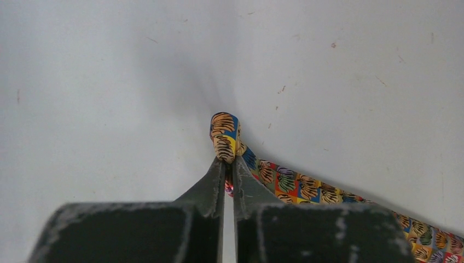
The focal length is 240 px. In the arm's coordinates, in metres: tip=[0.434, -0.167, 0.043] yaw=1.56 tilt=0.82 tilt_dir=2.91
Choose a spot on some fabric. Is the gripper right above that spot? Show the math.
Fabric: at (437, 246)
Going straight down, the gripper lands at: (220, 151)
Offset right in the picture ≈ 0.214 m
Offset up in the picture ≈ -0.103 m
Picture right, in the arm's axes = (cos(yaw), sin(yaw)) = (cos(1.56), sin(1.56)) = (0.011, 1.000)
Picture up, in the arm's axes = (-sin(yaw), cos(yaw)) = (-1.000, 0.011)
Move = offset right · picture right + offset up · picture up = 0.214 · (0.011, 1.000) + (-0.103) · (-1.000, 0.011) = (0.105, 0.213) m
New position = tip + move = (0.434, -0.167) + (0.105, 0.213) = (0.539, 0.046) m
Length of the move = √(0.105² + 0.213²) = 0.237 m
Lined up (within 0.02 m)? 0.237 ≥ 0.02, so no
